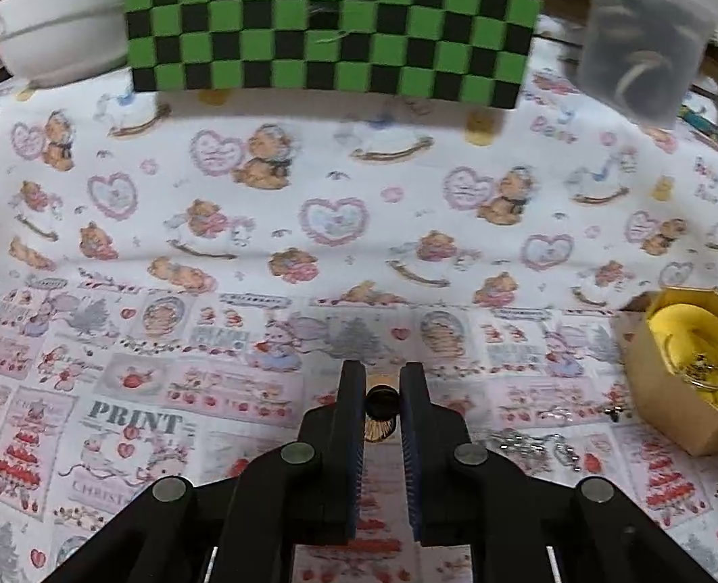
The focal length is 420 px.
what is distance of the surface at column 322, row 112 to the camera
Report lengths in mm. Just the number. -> 181
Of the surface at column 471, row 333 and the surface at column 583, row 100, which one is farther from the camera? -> surface at column 471, row 333
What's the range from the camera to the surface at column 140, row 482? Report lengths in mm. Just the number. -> 156
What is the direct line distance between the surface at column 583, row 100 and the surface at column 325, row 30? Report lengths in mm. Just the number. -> 148
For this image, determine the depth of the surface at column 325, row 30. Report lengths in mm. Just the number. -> 136
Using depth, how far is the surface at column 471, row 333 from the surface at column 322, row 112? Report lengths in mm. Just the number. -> 155
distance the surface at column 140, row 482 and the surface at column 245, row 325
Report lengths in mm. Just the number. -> 111
